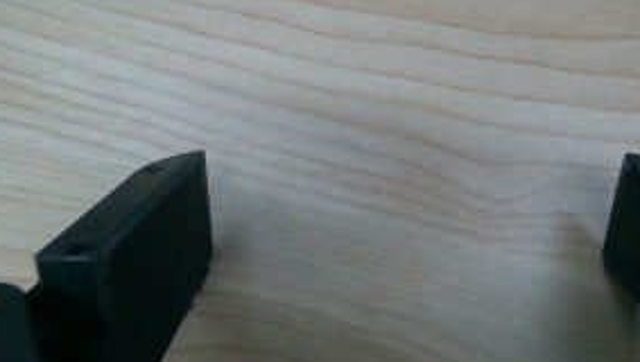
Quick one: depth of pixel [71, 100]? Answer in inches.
About 5.0 inches
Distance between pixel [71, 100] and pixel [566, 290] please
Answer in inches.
About 4.8 inches
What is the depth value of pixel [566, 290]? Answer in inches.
About 3.8 inches
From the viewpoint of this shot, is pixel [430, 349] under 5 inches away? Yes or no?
Yes
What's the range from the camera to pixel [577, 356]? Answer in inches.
About 3.6 inches
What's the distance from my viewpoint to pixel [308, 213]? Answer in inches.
About 4.3 inches
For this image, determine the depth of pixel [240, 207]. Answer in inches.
About 4.3 inches
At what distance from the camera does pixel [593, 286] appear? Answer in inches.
About 3.8 inches
